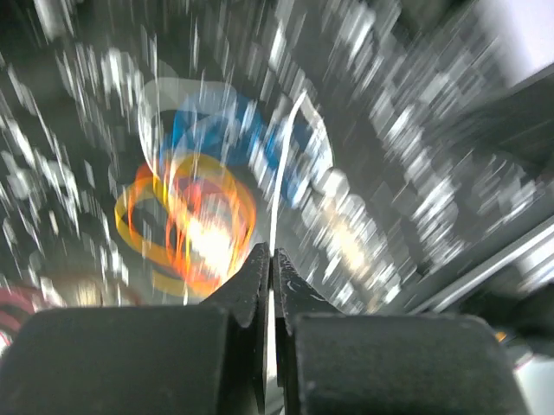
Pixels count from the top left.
1. I'm checking: the surface at x=247, y=76 further than 0.9 metres from the camera?
No
2. camera to the surface at x=184, y=42 distance pls
Approximately 0.407 metres
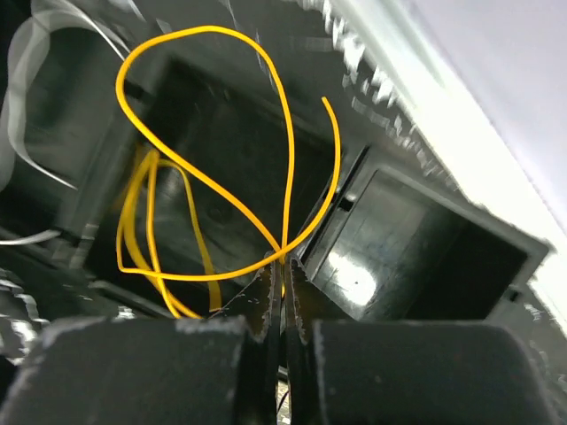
3. I'm checking: the surface at x=26, y=112 further than 0.4 metres from the camera?
No
4. camera to the surface at x=436, y=94 distance pls
Approximately 0.256 metres
